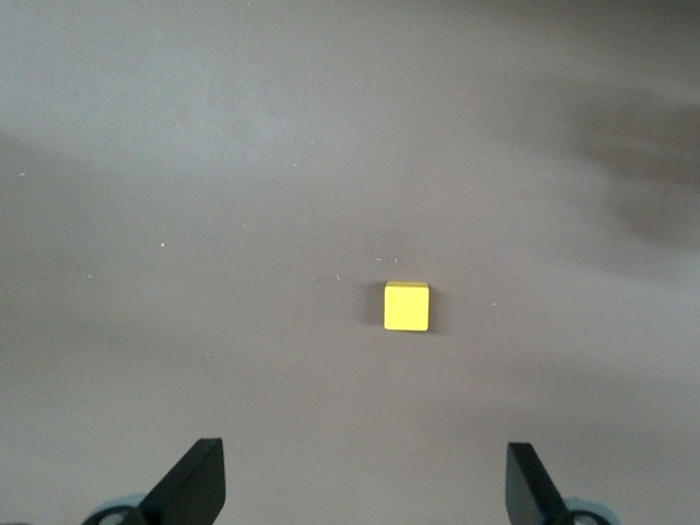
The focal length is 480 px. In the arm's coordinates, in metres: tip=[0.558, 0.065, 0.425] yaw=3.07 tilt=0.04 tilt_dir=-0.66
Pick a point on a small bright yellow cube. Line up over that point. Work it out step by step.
Small bright yellow cube: at (405, 296)
Going straight down, the gripper lands at: (399, 300)
Offset right in the image ≈ 0.007 m
Offset up in the image ≈ 0.004 m
Image right, in the arm's axes = (cos(yaw), sin(yaw)) = (cos(3.07), sin(3.07)) = (-0.997, 0.072)
Image up, in the arm's axes = (-sin(yaw), cos(yaw)) = (-0.072, -0.997)
Move = offset right × image right + offset up × image up = 0.007 × (-0.997, 0.072) + 0.004 × (-0.072, -0.997) = (-0.007, -0.003) m
Goal = tip + move = (0.558, 0.065) + (-0.007, -0.003) = (0.551, 0.062) m
Distance to move = √((-0.007)² + (-0.003)²) = 0.008 m
Lined up to begin with (within 0.02 m)? 0.008 < 0.02, so yes
